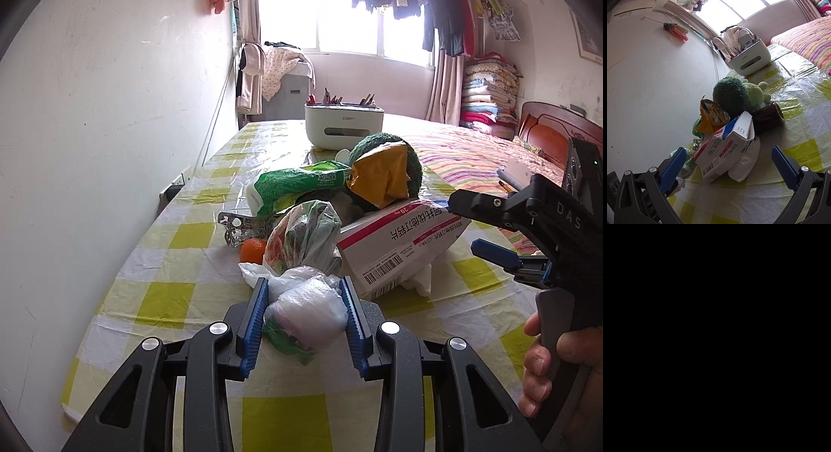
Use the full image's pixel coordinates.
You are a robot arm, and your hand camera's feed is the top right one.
- Tell me the distance from the viewpoint to the white wad at (746, 163).
- Its depth is about 14.3 cm.
- depth of the dark brown tape roll at (768, 117)
- The depth is 15.6 cm.
- Looking at this photo, what's the depth of point (651, 63)?
- About 68.2 cm.
- the medicine box at (725, 151) vs the green plush toy at (732, 94), which is further away
- The green plush toy is the more distant one.
- what is distance of point (717, 189) to the camera
- Roughly 15.9 cm from the viewpoint.
- Which lies at the greater depth: point (701, 199) or point (801, 168)?
- Farther: point (701, 199)
- Not the pixel distance, the real one: how far is the white wad at (746, 163) from the medicine box at (725, 151)?
- ~3.9 cm
- What is the distance between the camera and point (762, 146)?
- 16.6 cm from the camera.
